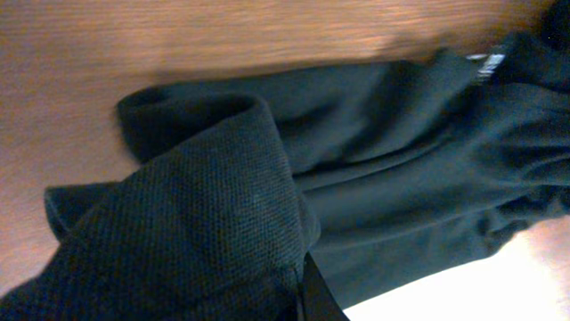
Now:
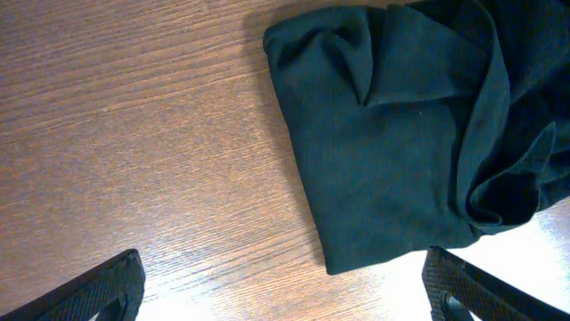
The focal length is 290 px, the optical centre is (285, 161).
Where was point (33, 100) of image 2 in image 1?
[72, 74]
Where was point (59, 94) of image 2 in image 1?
[107, 72]
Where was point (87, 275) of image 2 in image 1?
on the gripper
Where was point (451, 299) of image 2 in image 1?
on the gripper
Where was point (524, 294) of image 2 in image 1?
on the gripper
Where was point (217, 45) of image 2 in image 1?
[293, 51]
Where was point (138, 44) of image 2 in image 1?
[212, 33]
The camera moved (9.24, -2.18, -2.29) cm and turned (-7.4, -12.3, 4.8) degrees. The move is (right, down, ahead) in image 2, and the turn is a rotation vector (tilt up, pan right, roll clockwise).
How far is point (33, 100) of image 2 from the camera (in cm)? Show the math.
Same point in image 1: (72, 74)
Lens distortion: small
Corrected for the turn = (72, 74) rotated by (7.4, 12.3, -4.8) degrees = (142, 60)
Shift in x = 142 - 33 = 109 px
Pixels from centre = 142 - 285 = -143 px
Depth = (focal length · move right - pixels from centre · move ahead) / shift = (290 · 9.24 - (-143) · (-2.29)) / 109 = (2679.6 - 327.47) / 109 = 2352.13 / 109 = 21.6 cm
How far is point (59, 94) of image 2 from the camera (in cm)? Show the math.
Same point in image 1: (107, 72)
Lens distortion: small
Corrected for the turn = (107, 72) rotated by (7.4, 12.3, -4.8) degrees = (171, 53)
Shift in x = 171 - 59 = 112 px
Pixels from centre = 171 - 285 = -114 px
Depth = (focal length · move right - pixels from centre · move ahead) / shift = (290 · 9.24 - (-114) · (-2.29)) / 112 = (2679.6 - 261.06) / 112 = 2418.54 / 112 = 21.6 cm
